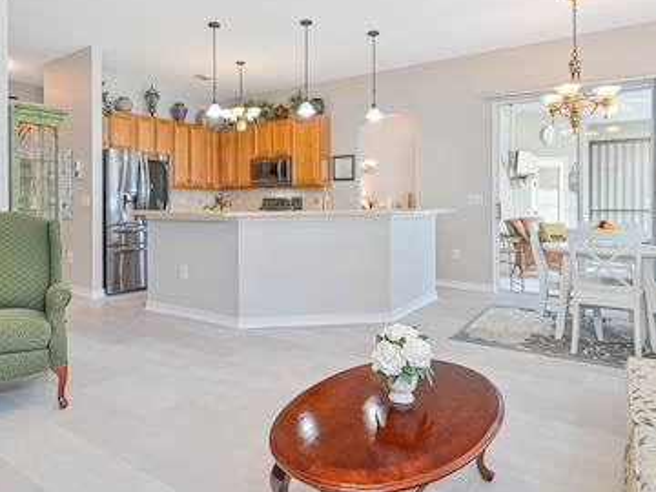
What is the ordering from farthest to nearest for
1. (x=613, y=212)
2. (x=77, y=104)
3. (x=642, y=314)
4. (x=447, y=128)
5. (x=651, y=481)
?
(x=613, y=212) > (x=447, y=128) > (x=77, y=104) > (x=642, y=314) > (x=651, y=481)

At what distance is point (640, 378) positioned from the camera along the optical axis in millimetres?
2184

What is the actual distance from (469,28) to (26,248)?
14.9ft

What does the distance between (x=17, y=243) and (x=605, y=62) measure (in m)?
5.73

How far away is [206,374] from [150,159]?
383 centimetres

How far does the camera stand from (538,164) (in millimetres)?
8353

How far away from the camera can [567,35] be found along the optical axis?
5.23 m

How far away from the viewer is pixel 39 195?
4.65m

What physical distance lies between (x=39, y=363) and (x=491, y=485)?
2.27 meters

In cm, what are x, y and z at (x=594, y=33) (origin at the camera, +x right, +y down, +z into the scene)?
(279, -228, 518)

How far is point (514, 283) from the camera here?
6.92 meters

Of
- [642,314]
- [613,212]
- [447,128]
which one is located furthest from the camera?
[613,212]

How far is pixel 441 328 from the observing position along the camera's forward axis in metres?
4.38

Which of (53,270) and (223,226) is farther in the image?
(223,226)

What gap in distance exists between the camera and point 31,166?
456 cm

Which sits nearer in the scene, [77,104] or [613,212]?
[77,104]

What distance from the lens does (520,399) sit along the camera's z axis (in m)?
2.94

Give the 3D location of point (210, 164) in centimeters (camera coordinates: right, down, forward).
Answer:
(-196, -136, 755)

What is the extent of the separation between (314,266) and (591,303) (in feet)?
7.03

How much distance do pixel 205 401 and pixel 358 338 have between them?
5.28 ft

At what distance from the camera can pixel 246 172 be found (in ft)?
24.7

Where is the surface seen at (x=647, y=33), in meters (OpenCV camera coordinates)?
(3.17, -2.17, 4.97)

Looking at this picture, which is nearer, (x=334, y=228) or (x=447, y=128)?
(x=334, y=228)
